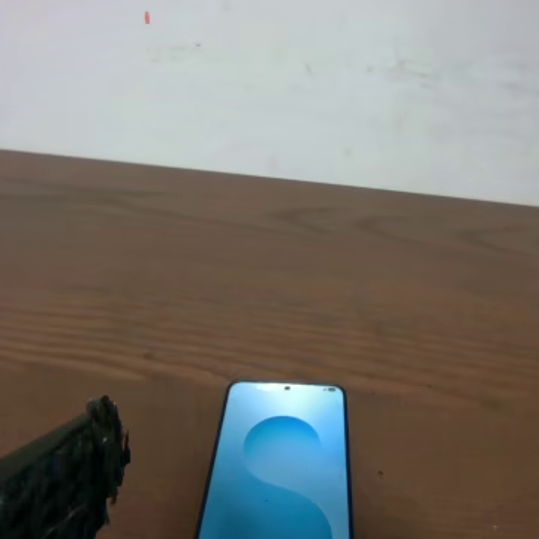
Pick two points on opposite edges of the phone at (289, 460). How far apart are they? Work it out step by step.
Actual size ≈ 7.3 cm
Edges: (213, 460), (348, 460)
Apparent size = 348 − 213 = 135 px
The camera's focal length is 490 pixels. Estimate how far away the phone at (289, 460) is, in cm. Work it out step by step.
Depth = focal length × actual size / apparent size = 490 × 7.3 / 135 = 26.5 cm
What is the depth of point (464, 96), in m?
0.560
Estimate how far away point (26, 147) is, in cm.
58.9
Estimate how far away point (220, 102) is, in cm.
56.2
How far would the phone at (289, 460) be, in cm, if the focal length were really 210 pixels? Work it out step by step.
Depth = focal length × actual size / apparent size = 210 × 7.3 / 135 = 11.4 cm
